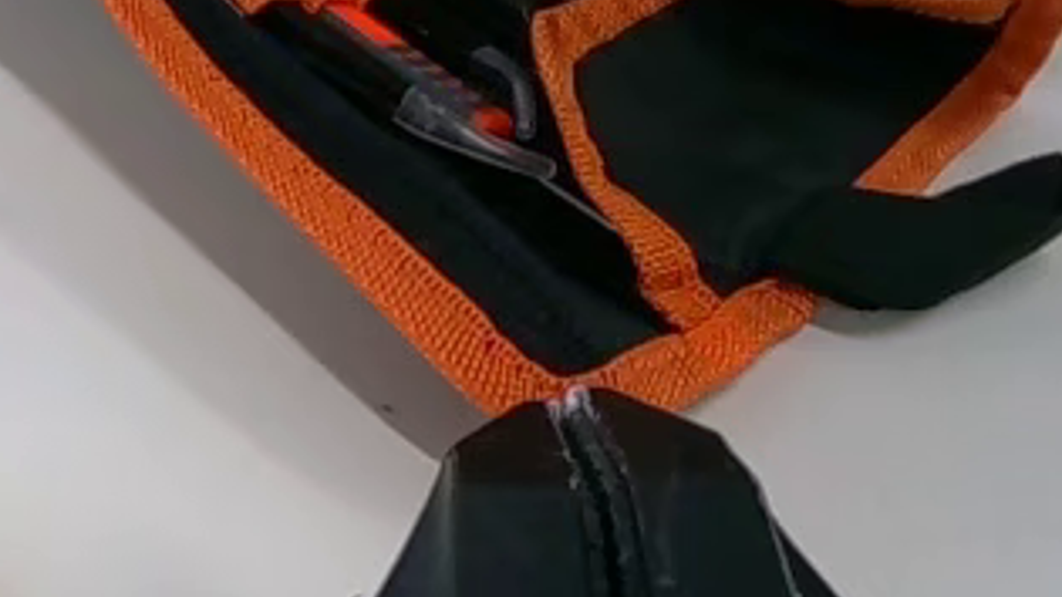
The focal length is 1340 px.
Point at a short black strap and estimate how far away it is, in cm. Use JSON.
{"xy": [871, 251], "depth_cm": 19.6}
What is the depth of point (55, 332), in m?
0.174
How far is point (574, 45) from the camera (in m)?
0.220
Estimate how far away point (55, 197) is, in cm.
19.1
